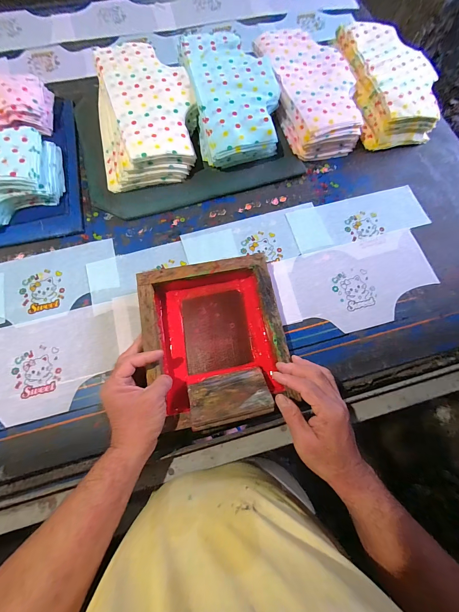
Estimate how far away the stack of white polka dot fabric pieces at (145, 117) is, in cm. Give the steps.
Edge pixels: (138, 42), (156, 185)
Physical size ≈ 30.9 cm
Size in pixels = √((156 − 138)² + (185 − 42)²) = 144 px
Focal length ≈ 270 px
Depth = focal length × physical size / size in pixels = 270 × 30.9 / 144 = 57.9 cm
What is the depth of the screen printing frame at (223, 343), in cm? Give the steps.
Edge pixels: (202, 263), (227, 425)
Physical size ≈ 27.2 cm
Size in pixels = √((227 − 202)² + (425 − 263)²) = 164 px
Depth = focal length × physical size / size in pixels = 270 × 27.2 / 164 = 44.8 cm
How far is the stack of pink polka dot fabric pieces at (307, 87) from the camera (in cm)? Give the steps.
Edge pixels: (291, 28), (337, 157)
Physical size ≈ 31.5 cm
Size in pixels = √((337 − 291)² + (157 − 28)²) = 137 px
Depth = focal length × physical size / size in pixels = 270 × 31.5 / 137 = 62.1 cm
